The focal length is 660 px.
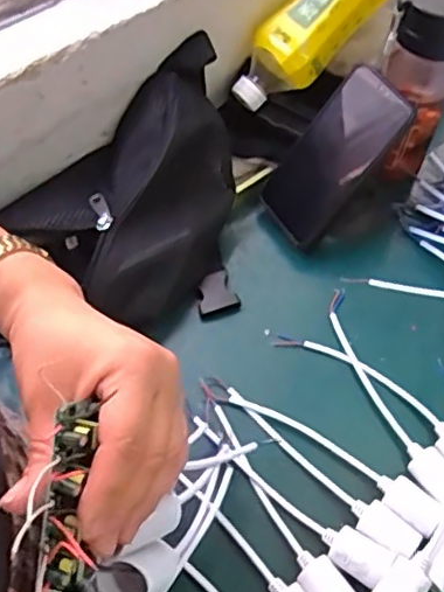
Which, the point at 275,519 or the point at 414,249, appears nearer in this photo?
the point at 275,519

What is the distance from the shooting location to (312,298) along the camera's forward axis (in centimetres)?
61.5

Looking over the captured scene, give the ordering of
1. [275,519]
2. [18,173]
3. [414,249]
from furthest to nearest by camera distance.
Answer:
1. [414,249]
2. [18,173]
3. [275,519]

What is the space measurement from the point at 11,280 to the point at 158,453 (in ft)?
0.40

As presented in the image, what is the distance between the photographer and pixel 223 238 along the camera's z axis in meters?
0.65

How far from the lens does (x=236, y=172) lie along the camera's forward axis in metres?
0.65

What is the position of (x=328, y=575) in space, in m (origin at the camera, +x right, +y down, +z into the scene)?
(0.079, 0.203, 0.484)

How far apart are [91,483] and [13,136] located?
0.34 metres

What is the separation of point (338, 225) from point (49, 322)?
396 mm

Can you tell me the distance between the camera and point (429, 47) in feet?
1.73

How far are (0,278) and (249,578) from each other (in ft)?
0.94

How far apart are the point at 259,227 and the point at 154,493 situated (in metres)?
0.36

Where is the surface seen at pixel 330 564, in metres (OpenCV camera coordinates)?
(0.080, 0.197, 0.487)

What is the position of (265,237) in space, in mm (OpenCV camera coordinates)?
(44, -58, 648)

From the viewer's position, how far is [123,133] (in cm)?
58.4

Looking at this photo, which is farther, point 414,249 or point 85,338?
point 414,249

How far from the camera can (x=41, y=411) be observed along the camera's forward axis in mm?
319

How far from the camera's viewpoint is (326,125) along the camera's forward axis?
0.61m

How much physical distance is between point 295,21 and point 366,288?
0.25 meters

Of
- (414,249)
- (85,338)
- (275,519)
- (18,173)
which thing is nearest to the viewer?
(85,338)

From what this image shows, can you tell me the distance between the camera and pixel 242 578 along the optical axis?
0.49 meters

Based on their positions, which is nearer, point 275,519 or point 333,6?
point 275,519

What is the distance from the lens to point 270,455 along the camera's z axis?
0.54m
